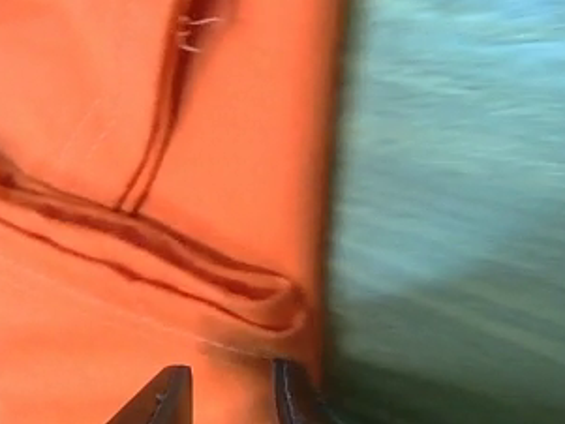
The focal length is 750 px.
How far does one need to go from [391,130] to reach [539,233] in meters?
0.03

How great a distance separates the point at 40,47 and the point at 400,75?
0.10 meters

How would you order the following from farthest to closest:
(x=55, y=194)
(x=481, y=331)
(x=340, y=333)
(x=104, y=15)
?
(x=55, y=194) → (x=104, y=15) → (x=340, y=333) → (x=481, y=331)

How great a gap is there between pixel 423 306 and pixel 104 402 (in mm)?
104

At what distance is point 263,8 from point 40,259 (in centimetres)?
9.7

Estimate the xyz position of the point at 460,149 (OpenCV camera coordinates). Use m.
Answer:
(0.027, -0.009, 0.113)

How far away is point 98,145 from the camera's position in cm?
17.1

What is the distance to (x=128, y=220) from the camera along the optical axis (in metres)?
0.17

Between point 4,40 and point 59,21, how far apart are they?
0.03 meters

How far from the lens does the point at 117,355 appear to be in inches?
7.08

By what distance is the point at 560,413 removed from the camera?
10.9 centimetres

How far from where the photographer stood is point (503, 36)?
0.348ft

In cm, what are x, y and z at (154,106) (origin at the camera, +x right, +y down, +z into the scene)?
(-2.6, -2.1, 15.1)

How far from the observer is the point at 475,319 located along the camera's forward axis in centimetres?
11.5

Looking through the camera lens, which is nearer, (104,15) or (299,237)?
(299,237)

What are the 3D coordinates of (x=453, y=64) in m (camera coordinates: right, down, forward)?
(0.025, -0.021, 0.112)

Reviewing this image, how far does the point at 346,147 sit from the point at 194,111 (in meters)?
0.04

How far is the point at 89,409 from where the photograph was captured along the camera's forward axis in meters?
0.20

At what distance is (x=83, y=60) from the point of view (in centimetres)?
17.0

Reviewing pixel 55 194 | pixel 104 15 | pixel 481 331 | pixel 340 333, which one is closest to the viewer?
pixel 481 331

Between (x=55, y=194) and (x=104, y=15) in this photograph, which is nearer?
(x=104, y=15)

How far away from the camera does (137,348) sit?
173 mm
